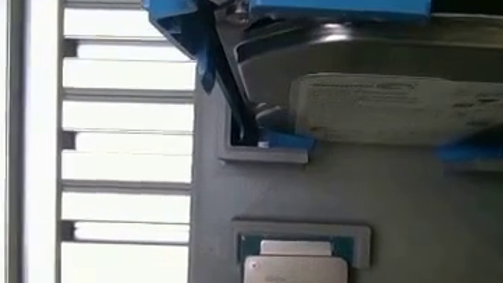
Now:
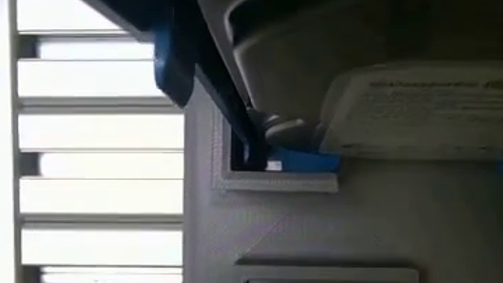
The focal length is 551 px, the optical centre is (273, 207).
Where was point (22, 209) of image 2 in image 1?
[63, 176]
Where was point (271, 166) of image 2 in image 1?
[261, 145]
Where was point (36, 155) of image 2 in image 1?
[74, 134]
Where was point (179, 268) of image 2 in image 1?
[186, 225]
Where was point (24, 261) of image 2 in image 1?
[63, 217]
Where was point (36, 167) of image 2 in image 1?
[74, 144]
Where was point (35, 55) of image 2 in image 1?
[75, 54]
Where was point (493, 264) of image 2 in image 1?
[430, 226]
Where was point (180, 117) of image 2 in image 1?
[190, 106]
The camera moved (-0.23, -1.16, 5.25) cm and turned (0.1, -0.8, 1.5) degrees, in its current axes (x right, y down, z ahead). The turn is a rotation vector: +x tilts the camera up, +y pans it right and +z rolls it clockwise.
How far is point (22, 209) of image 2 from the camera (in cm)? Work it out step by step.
Match in image 1: (63, 176)
Lens distortion: small
Corrected for the turn = (63, 176) rotated by (-0.1, 0.8, -1.5) degrees = (71, 183)
Shift in x = 71 - 22 = 49 px
Pixels from centre = 71 - 273 = -202 px
Depth = (focal length * move right - pixels from centre * move ahead) / shift = (551 * (-0.23) - (-202) * 5.25) / 49 = (-126.73 - (-1060.5)) / 49 = 933.77 / 49 = 19.1 cm
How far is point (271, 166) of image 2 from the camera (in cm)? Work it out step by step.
Match in image 1: (261, 145)
Lens distortion: small
Corrected for the turn = (261, 145) rotated by (-0.1, 0.8, -1.5) degrees = (267, 146)
Shift in y = 146 - 166 = -20 px
Pixels from centre = 146 - 207 = -61 px
Depth = (focal length * move down - pixels from centre * move ahead) / shift = (551 * (-1.16) - (-61) * 5.25) / (-20) = (-639.16 - (-320.25)) / (-20) = -318.91 / (-20) = 15.9 cm
